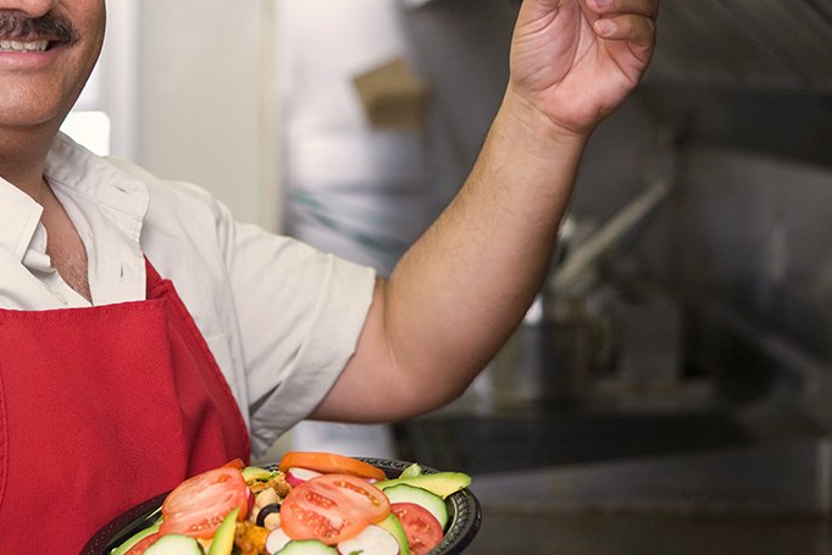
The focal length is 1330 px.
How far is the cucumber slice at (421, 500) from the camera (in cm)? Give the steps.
Edge pixels: (383, 487), (448, 518)
True span ≈ 6.2 cm
Apparent span = √((448 − 383)² + (518 − 487)²) = 72 px
Distance = focal length × true span / apparent span = 1330 × 6.2 / 72 = 114.5 cm
